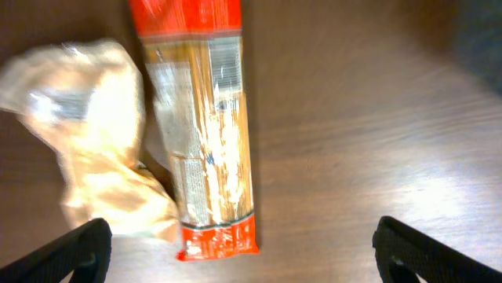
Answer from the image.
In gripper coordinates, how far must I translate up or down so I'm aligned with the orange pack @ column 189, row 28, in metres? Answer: 0.065m up
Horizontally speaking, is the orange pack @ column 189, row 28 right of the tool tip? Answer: No
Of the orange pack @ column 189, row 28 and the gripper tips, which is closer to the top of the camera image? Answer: The orange pack @ column 189, row 28
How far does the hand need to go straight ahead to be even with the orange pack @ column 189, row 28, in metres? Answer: 0.139m
